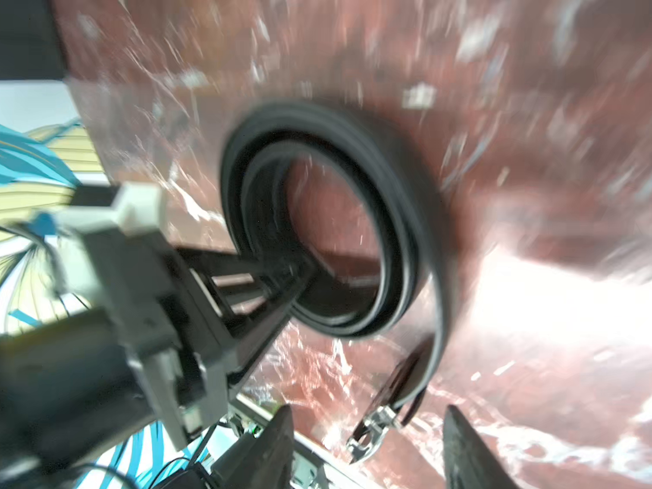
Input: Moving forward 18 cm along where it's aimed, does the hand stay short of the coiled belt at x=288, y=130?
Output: No.
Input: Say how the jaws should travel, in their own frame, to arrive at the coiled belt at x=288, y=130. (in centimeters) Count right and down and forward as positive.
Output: [-3.8, -7.5, 8.4]
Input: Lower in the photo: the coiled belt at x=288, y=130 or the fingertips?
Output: The fingertips.
